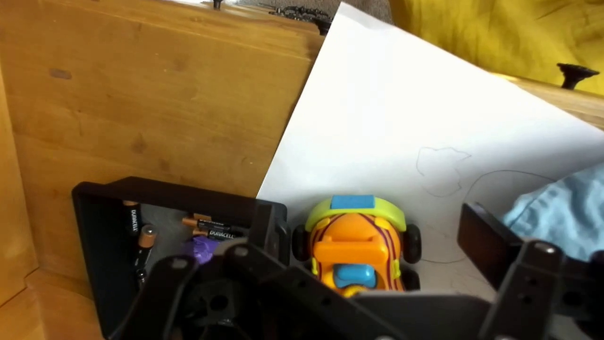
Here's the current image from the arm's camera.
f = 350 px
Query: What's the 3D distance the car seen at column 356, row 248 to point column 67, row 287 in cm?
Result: About 33.3 cm
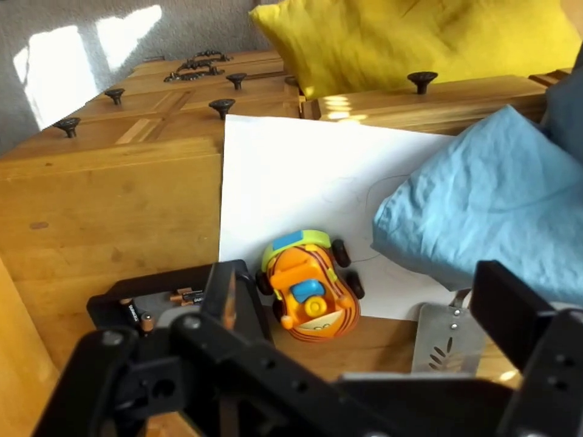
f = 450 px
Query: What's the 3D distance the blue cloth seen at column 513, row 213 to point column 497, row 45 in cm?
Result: About 33.5 cm
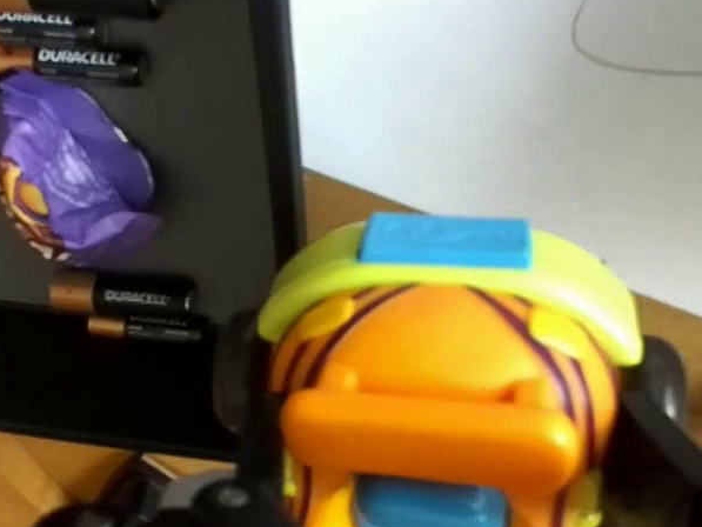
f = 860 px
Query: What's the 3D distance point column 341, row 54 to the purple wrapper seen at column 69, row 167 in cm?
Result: About 8.1 cm
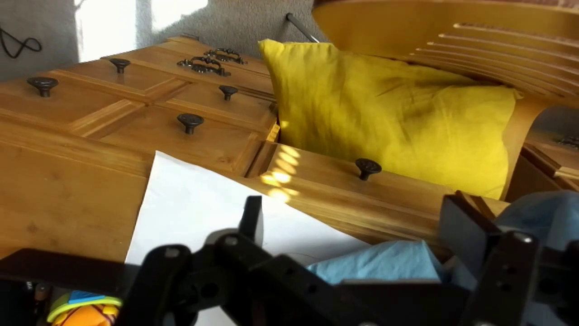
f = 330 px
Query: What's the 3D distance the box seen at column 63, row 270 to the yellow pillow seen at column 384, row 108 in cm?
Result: About 44.7 cm
